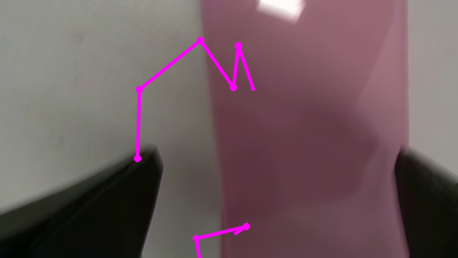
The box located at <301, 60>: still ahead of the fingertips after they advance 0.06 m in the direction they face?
No
